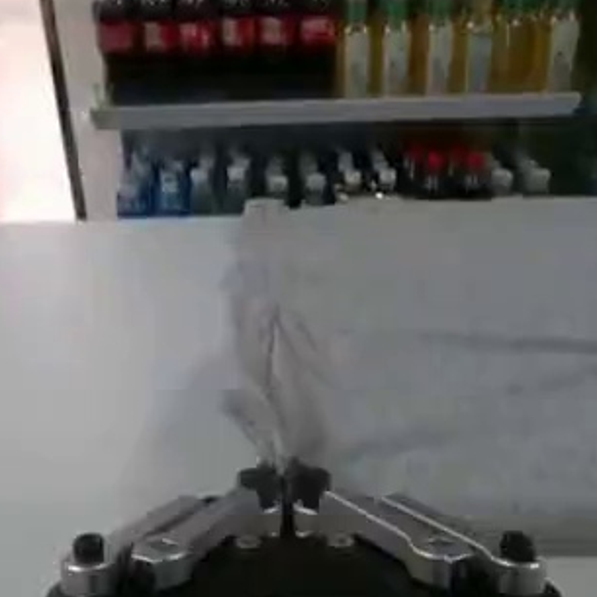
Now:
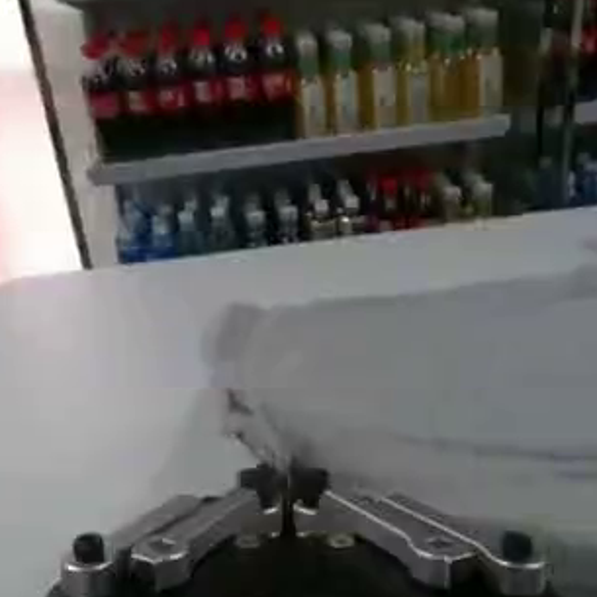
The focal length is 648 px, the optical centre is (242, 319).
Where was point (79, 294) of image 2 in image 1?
[54, 254]
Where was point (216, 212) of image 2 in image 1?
[233, 173]
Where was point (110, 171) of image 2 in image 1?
[118, 114]
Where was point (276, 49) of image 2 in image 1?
out of view
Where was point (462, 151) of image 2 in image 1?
[515, 133]
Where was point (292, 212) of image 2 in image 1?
[319, 181]
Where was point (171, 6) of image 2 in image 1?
out of view
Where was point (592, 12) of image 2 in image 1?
out of view
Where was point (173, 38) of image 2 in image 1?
out of view
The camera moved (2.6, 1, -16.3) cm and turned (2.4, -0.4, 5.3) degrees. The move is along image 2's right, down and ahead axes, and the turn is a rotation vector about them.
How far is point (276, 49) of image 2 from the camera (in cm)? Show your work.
In image 1: out of view, so can't triangulate
Depth ≈ 130.7 cm
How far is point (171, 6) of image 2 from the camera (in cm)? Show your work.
In image 1: out of view, so can't triangulate
Depth ≈ 154.4 cm
